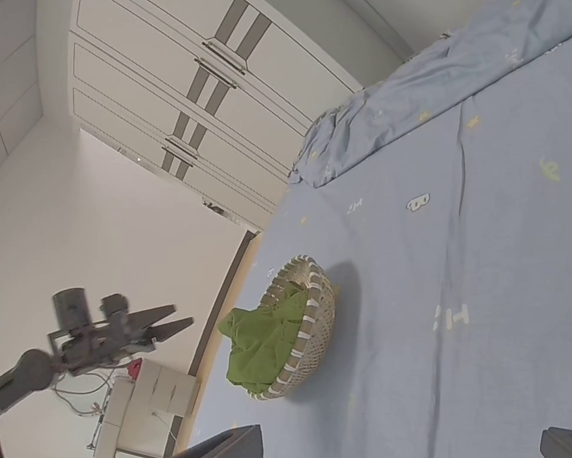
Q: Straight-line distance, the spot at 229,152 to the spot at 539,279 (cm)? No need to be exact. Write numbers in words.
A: one hundred ninety centimetres
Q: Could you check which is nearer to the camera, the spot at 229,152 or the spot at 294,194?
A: the spot at 294,194
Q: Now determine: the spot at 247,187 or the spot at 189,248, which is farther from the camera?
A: the spot at 189,248
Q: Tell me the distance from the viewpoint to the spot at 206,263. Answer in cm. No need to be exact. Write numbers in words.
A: three hundred eighty-one centimetres
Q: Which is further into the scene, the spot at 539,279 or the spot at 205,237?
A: the spot at 205,237
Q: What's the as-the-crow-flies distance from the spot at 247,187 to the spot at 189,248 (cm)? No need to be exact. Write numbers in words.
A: one hundred eighty-five centimetres
